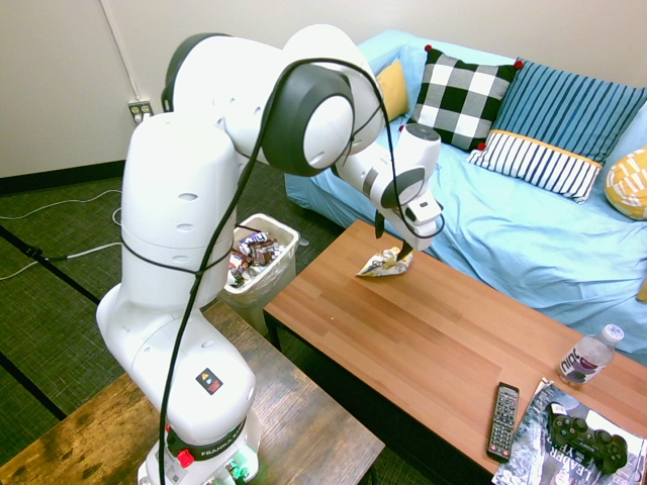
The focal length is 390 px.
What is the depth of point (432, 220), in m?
0.848
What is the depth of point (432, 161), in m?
0.768
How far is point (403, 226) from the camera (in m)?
0.895
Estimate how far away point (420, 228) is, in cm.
83.5
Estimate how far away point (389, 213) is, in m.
0.928
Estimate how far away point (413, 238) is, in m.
0.876
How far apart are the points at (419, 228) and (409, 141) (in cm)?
19.2
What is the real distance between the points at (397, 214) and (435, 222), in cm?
9.0
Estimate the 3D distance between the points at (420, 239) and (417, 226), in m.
0.033
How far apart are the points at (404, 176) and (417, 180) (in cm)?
3.1
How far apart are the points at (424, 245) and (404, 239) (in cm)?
6.3
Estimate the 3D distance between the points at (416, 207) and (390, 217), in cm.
11.0
